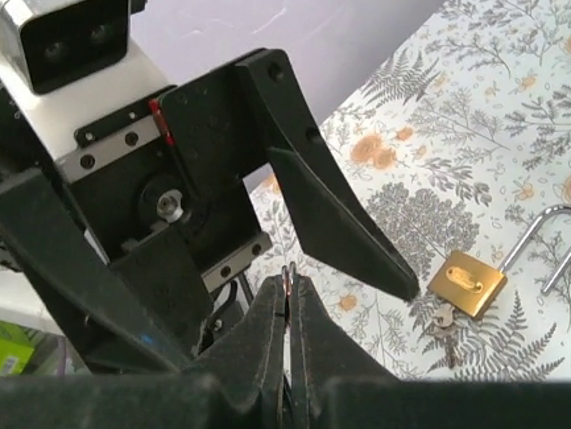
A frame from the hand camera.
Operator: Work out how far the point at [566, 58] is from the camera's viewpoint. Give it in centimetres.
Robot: 52.5
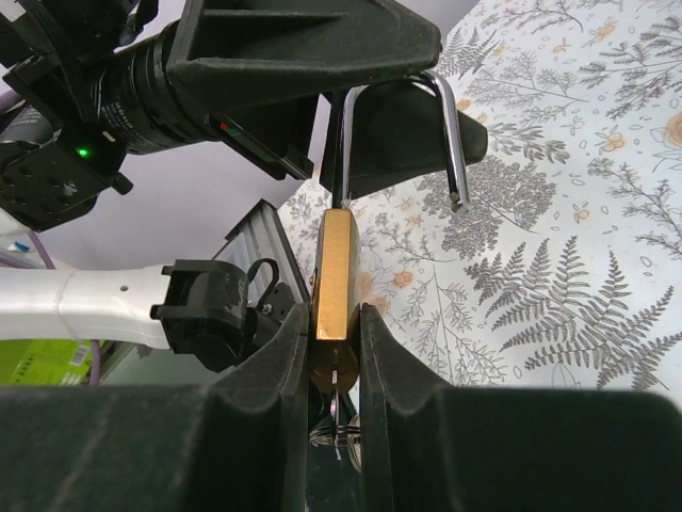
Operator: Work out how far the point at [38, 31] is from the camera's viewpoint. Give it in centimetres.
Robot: 18.6
